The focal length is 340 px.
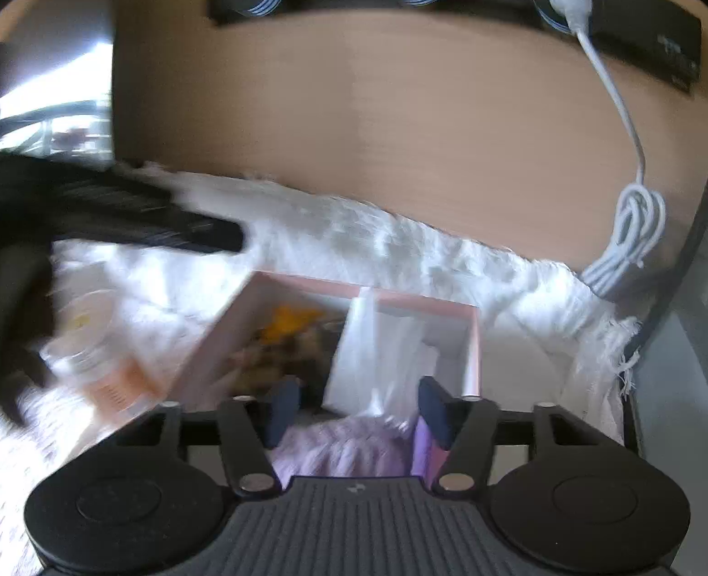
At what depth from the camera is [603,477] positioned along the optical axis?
46mm

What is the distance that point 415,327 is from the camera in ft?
0.88

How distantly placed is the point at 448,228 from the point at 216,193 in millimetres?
250

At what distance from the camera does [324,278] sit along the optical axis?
0.32m

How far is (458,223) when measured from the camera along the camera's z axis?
319mm

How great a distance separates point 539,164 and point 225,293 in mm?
323

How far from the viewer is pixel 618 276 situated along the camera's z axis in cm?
24.6

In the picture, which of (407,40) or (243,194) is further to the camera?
(243,194)

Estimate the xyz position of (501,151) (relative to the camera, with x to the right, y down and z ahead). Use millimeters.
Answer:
(129, -122, 264)

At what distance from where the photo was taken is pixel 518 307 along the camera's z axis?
0.32m

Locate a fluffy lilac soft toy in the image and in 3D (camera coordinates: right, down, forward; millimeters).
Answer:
(348,450), at (-4, 98, 190)

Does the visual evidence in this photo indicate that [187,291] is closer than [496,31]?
No

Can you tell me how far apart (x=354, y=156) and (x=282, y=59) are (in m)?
0.13

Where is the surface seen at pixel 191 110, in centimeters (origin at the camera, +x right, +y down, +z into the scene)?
(-19.5, -21.7, 34.0)

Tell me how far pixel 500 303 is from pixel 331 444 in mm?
219

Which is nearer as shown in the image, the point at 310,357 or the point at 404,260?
the point at 310,357

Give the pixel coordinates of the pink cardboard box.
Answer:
(473, 350)

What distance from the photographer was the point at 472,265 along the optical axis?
1.065ft

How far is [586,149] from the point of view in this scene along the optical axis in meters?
0.23
